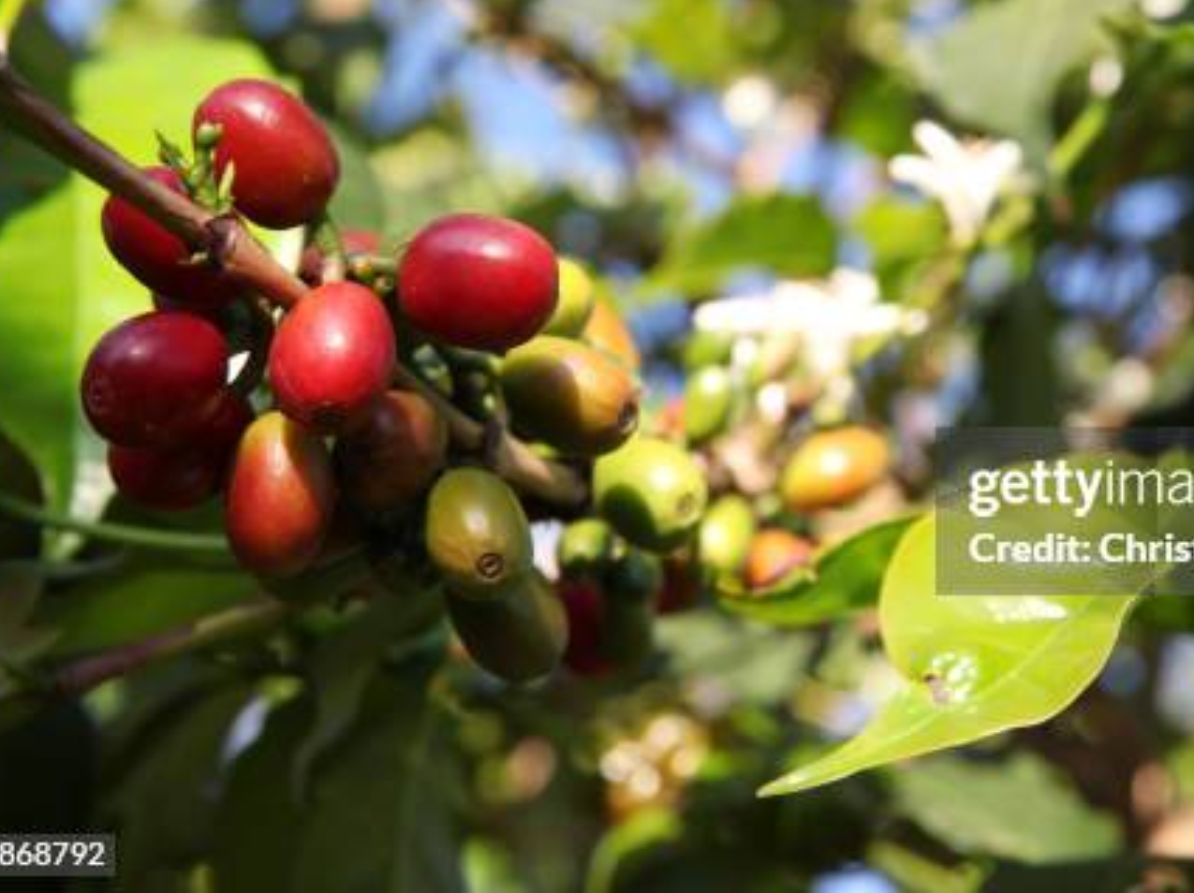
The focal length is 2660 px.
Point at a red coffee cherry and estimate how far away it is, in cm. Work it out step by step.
Position in the image: (279, 498)
Endpoints: (273, 577), (285, 417)
Size in pixels = sqrt((285 - 273)**2 + (577 - 417)**2) = 160 px
Physical size ~ 1.4 cm
Depth = focal length * physical size / size in pixels = 2660 * 1.4 / 160 = 23.3 cm
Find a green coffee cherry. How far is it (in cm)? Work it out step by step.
Position in the image: (476, 534)
Endpoints: (459, 467), (493, 596)
Size in pixels = sqrt((493 - 459)**2 + (596 - 467)**2) = 133 px
Physical size ~ 1.2 cm
Depth = focal length * physical size / size in pixels = 2660 * 1.2 / 133 = 24.0 cm
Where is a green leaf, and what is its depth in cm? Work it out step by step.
Position in the image: (967, 664)
Endpoints: (762, 790), (1127, 596)
Size in pixels = sqrt((1127 - 762)**2 + (790 - 596)**2) = 413 px
Physical size ~ 3.9 cm
Depth = focal length * physical size / size in pixels = 2660 * 3.9 / 413 = 25.1 cm
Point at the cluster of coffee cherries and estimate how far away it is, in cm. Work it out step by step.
Position in the image: (386, 436)
Endpoints: (105, 212), (661, 582)
Size in pixels = sqrt((661 - 105)**2 + (582 - 212)**2) = 668 px
Physical size ~ 6.2 cm
Depth = focal length * physical size / size in pixels = 2660 * 6.2 / 668 = 24.7 cm
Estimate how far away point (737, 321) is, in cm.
34.5
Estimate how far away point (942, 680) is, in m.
0.249
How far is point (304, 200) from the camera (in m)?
0.243
